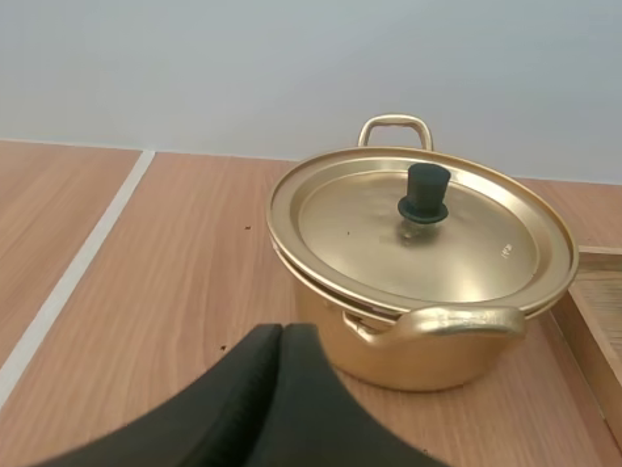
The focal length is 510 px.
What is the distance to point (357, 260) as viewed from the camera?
0.253 metres

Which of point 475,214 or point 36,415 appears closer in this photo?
point 36,415

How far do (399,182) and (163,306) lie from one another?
0.165 metres

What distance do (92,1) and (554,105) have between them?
15.90 inches

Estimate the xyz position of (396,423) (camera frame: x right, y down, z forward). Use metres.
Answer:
(0.044, 0.097, 0.258)

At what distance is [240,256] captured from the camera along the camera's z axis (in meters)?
0.367

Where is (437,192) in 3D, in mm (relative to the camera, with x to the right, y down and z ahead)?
(67, -22, 268)

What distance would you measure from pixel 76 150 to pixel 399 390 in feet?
1.242

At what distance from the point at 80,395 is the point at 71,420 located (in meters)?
0.015

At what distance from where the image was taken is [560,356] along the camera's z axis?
30.1 cm

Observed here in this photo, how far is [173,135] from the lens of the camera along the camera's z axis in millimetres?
483

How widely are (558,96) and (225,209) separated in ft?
1.024

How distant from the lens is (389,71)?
0.441m

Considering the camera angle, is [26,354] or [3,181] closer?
[26,354]

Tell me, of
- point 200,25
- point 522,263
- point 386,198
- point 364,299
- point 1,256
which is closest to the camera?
point 364,299

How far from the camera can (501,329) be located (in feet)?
0.642

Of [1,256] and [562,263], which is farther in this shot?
[1,256]

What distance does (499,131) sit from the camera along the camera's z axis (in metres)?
0.467

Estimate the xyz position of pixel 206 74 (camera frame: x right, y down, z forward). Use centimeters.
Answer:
(-9.0, -13.8, 44.9)

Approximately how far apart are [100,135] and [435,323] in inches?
15.55

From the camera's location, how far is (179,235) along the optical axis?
38.4 cm

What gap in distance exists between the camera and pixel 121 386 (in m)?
0.268

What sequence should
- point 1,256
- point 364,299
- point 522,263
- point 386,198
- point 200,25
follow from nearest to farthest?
point 364,299 → point 522,263 → point 386,198 → point 1,256 → point 200,25
